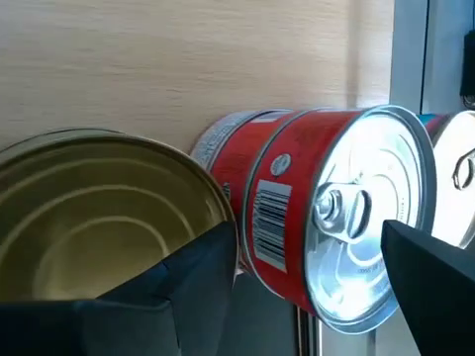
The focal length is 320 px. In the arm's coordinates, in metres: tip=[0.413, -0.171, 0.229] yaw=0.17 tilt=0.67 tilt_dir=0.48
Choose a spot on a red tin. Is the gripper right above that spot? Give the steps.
Red tin: pixel (336, 246)
Where the gripper would land: (314, 232)
Gap right in the picture ~ 0.007 m
Gap up in the picture ~ -0.005 m
Picture right, in the arm's axes = (cos(yaw), sin(yaw)) = (cos(0.17), sin(0.17)) = (0.986, 0.169)
Picture up, in the arm's axes = (-sin(yaw), cos(yaw)) = (-0.169, 0.986)
Move = gap right * picture right + gap up * picture up = 0.007 * (0.986, 0.169) + (-0.005) * (-0.169, 0.986) = (0.008, -0.004) m
Goal = tip + move = (0.413, -0.171) + (0.008, -0.004) = (0.421, -0.175) m
Distance to move = sqrt(0.008**2 + (-0.004)**2) = 0.009 m
Lined up (within 0.02 m)? 0.009 < 0.02, so yes
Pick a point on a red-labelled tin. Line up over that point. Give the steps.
Red-labelled tin: pixel (350, 222)
Where the gripper would land: (314, 232)
Gap right in the picture ~ 0.013 m
Gap up in the picture ~ 0.002 m
Picture right, in the arm's axes = (cos(yaw), sin(yaw)) = (cos(0.17), sin(0.17)) = (0.986, 0.169)
Picture up, in the arm's axes = (-sin(yaw), cos(yaw)) = (-0.169, 0.986)
Move = gap right * picture right + gap up * picture up = 0.013 * (0.986, 0.169) + 0.002 * (-0.169, 0.986) = (0.012, 0.004) m
Goal = tip + move = (0.413, -0.171) + (0.012, 0.004) = (0.425, -0.167) m
Distance to move = sqrt(0.012**2 + 0.004**2) = 0.013 m
Lined up to begin with (within 0.02 m)? 0.013 < 0.02, so yes
